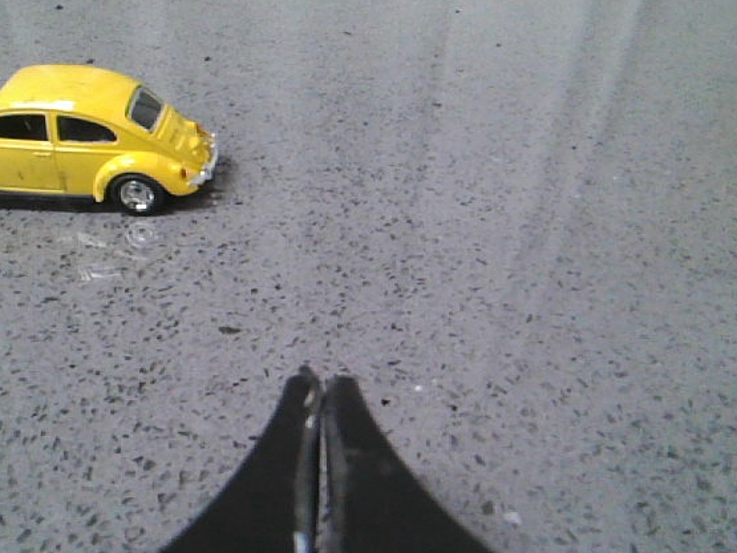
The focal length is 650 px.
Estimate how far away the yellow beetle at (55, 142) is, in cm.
23.0
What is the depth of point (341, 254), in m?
0.217
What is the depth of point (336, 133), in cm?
28.6
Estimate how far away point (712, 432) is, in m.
0.166
